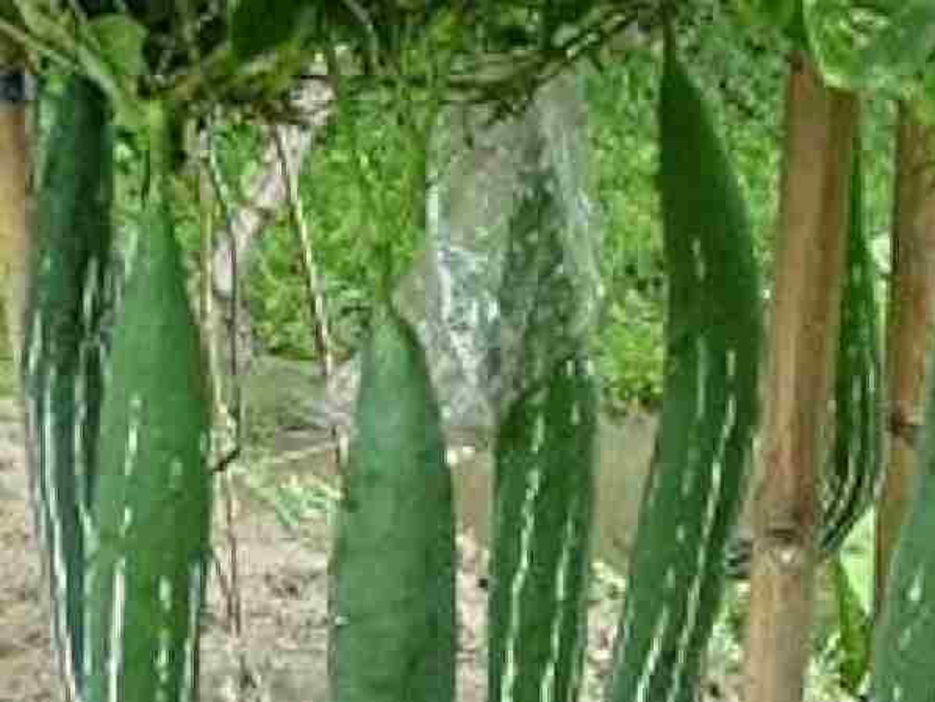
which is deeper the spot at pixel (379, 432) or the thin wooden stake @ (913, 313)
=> the thin wooden stake @ (913, 313)
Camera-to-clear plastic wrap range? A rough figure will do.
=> 289 cm
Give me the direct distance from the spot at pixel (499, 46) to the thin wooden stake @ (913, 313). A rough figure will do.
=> 56 cm
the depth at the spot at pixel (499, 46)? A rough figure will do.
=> 289 cm
